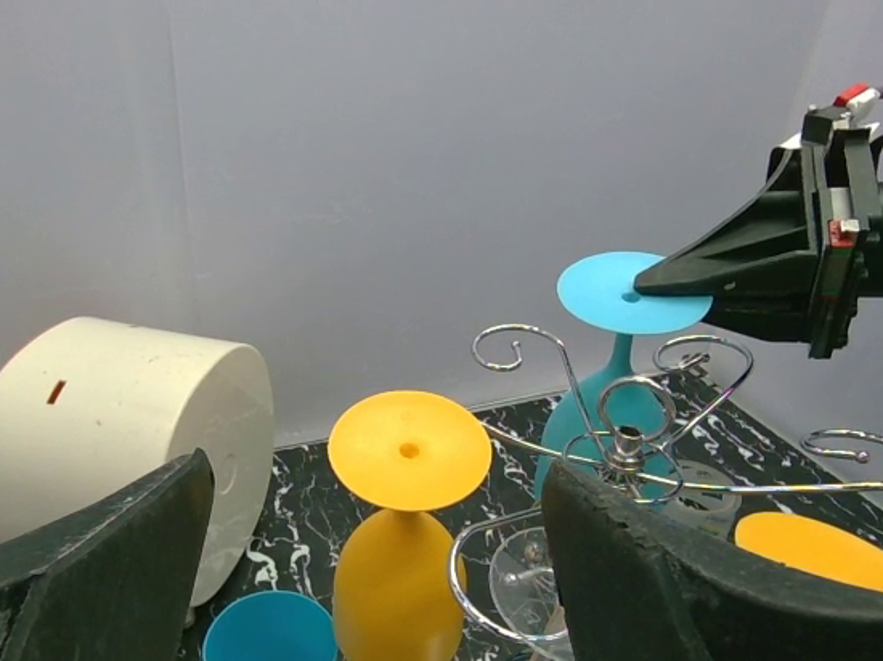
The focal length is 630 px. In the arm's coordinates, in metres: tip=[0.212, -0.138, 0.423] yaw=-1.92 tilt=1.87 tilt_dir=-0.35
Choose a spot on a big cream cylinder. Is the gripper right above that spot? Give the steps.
Big cream cylinder: pixel (98, 401)
Spot straight below the gripper: below the picture
Offset right in the picture ≈ -0.215 m
Offset up in the picture ≈ 0.284 m
Picture right, in the arm's axes = (cos(yaw), sin(yaw)) = (cos(-1.92), sin(-1.92)) = (-0.342, -0.940)
Picture up, in the arm's axes = (-sin(yaw), cos(yaw)) = (0.940, -0.342)
Move = offset right · picture right + offset up · picture up = -0.215 · (-0.342, -0.940) + 0.284 · (0.940, -0.342) = (0.340, 0.105) m
Target = tip + move = (0.212, -0.138) + (0.340, 0.105) = (0.552, -0.033) m
Length of the move = √(0.340² + 0.105²) = 0.356 m
Lined up (within 0.02 m)? 0.356 ≥ 0.02, so no
